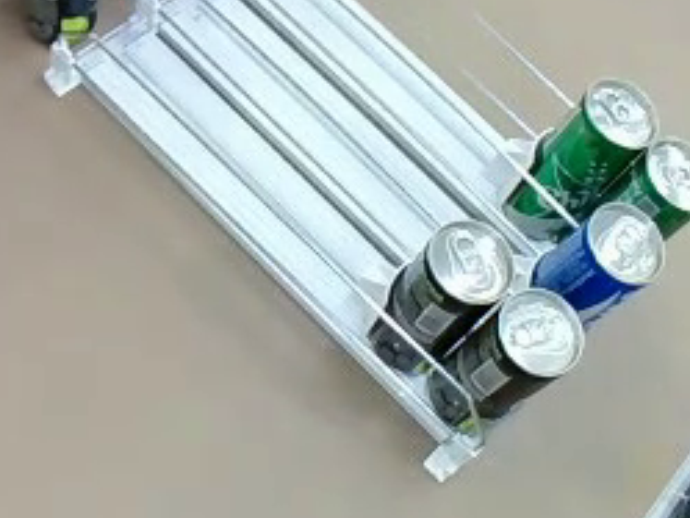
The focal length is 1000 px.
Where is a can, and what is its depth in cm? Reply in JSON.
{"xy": [464, 272], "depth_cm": 53.9}
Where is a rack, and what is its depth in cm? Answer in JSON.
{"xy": [267, 87], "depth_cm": 70.3}
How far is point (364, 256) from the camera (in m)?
0.667
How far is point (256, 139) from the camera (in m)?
0.683
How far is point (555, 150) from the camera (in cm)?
63.7
